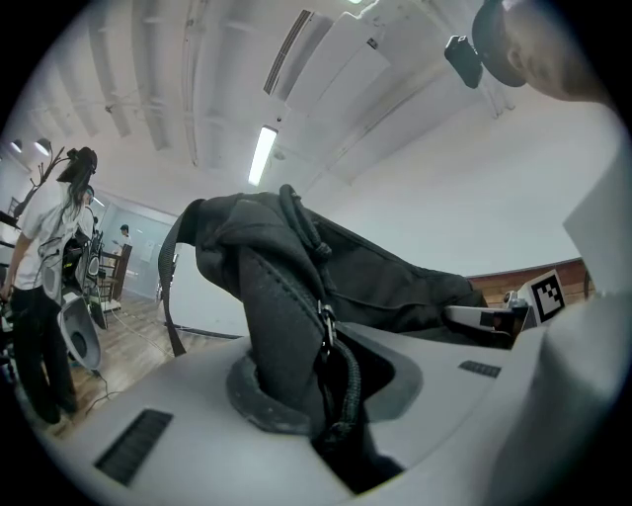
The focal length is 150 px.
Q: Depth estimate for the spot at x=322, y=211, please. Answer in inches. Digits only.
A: 112
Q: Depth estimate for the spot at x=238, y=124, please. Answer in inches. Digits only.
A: 67
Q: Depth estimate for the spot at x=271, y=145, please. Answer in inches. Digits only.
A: 61
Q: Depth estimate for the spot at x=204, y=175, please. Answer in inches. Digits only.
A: 101
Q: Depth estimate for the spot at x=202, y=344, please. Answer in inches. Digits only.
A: 77
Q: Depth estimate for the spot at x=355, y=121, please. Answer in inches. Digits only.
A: 59
